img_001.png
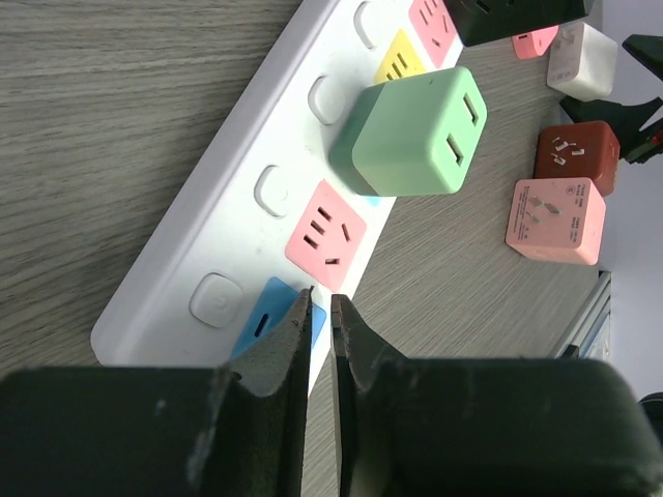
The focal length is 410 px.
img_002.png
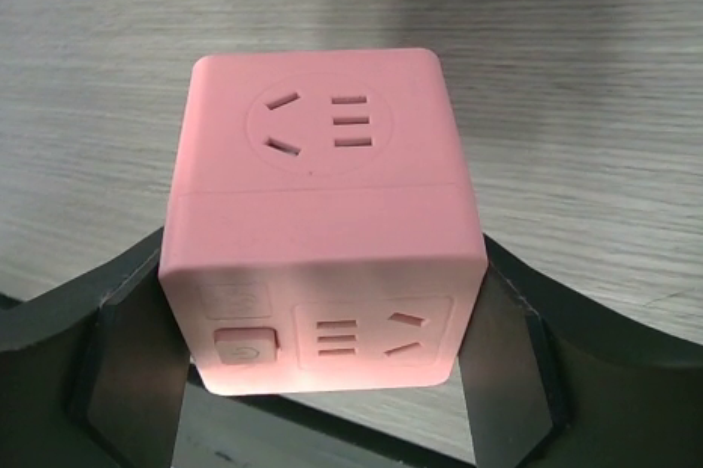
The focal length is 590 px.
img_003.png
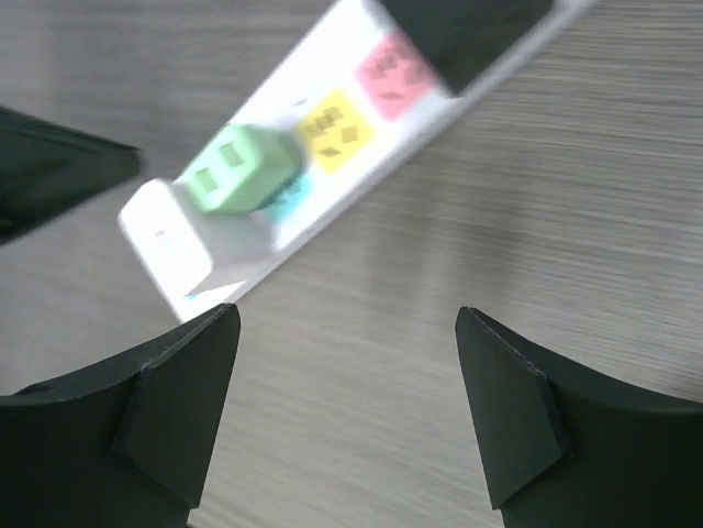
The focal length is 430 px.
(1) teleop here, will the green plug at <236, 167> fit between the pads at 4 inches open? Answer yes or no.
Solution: Yes
